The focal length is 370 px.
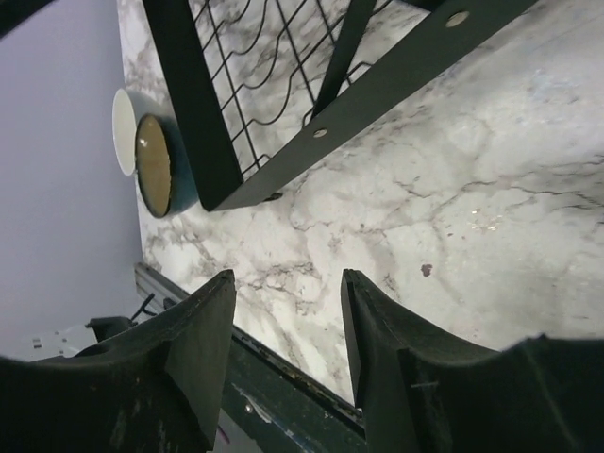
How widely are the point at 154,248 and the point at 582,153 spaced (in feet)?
2.214

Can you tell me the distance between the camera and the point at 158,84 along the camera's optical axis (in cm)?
56.6

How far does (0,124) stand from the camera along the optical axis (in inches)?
24.82

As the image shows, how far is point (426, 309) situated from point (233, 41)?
0.327 metres

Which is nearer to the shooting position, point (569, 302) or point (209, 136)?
point (569, 302)

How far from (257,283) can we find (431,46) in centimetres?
31.0

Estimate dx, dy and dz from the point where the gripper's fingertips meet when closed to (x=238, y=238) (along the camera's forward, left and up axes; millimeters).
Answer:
(289, 73, 9)

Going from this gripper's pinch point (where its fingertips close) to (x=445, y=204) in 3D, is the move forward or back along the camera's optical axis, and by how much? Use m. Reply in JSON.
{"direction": "forward", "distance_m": 0.079}

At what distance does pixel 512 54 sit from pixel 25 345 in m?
0.560

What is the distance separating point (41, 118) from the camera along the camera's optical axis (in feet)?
2.180

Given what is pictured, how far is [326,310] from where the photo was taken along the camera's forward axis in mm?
332

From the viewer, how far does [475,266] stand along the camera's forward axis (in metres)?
0.219

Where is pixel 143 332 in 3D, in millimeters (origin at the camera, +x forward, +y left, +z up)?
(85, 37, -24)

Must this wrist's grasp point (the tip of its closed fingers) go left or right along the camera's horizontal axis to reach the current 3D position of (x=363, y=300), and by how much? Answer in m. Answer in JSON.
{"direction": "right", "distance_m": 0.023}

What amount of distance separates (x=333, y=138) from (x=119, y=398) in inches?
8.23

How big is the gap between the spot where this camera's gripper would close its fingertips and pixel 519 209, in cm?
13.3

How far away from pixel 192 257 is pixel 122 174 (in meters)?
0.337

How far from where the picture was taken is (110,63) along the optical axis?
2.350 feet

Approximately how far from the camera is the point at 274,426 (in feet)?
1.421

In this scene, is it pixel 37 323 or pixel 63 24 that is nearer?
pixel 63 24

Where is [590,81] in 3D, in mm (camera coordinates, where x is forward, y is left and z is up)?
(165, -129, 67)

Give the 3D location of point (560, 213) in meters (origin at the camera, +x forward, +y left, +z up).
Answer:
(0.182, -0.127, 0.008)

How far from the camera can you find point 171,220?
603 mm

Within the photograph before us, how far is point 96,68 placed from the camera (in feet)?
2.307

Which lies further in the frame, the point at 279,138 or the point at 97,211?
the point at 97,211

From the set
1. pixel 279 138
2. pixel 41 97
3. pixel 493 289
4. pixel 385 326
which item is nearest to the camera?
pixel 385 326

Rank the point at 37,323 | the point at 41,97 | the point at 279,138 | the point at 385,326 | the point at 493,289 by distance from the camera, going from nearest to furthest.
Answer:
the point at 385,326 → the point at 493,289 → the point at 279,138 → the point at 41,97 → the point at 37,323
